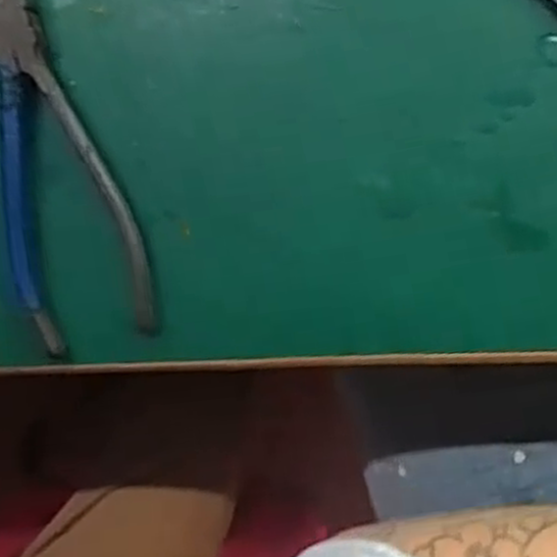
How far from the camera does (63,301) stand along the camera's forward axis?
0.32 metres

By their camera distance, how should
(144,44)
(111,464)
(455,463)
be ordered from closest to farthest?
(144,44), (455,463), (111,464)

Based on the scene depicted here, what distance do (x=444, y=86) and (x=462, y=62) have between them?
1.1 cm

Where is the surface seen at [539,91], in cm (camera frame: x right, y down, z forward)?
(9.2, -6.7, 26.9)

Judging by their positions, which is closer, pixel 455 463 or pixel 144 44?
pixel 144 44

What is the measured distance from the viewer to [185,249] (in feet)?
0.99

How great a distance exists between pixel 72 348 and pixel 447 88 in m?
0.17

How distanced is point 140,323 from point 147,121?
0.08 metres

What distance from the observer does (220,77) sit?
295mm

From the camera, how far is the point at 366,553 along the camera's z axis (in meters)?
0.30

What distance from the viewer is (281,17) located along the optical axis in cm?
28.9

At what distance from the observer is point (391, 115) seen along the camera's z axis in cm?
28.5

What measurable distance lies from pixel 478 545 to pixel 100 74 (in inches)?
8.90

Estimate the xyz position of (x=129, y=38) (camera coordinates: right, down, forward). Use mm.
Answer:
(-56, -92, 304)

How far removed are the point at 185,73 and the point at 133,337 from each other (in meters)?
0.10

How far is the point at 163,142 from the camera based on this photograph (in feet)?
0.99

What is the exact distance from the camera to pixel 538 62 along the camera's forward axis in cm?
26.7

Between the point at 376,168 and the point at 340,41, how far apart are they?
0.161 feet

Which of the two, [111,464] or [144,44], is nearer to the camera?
[144,44]

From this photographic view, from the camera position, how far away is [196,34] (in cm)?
29.7

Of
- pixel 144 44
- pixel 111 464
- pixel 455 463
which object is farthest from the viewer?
pixel 111 464

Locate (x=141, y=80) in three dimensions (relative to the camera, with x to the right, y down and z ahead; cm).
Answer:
(-5.1, -7.5, 30.2)
